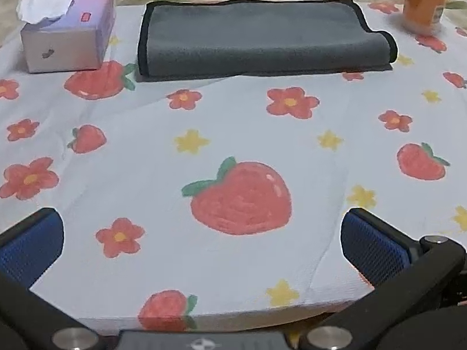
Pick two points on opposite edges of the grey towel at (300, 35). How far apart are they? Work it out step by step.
Real span ~ 29.7 cm
Opposite edges: (139, 41), (388, 33)
Span in the image = sqrt((388 - 139)**2 + (41 - 33)**2) = 249 px
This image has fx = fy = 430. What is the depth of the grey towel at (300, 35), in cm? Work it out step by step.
Depth = focal length * real span / span in the image = 430 * 29.7 / 249 = 51.3 cm
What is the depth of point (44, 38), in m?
0.454
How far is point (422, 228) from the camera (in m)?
0.292
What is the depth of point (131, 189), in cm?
33.3
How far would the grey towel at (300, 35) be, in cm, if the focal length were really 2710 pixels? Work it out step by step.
Depth = focal length * real span / span in the image = 2710 * 29.7 / 249 = 323.2 cm
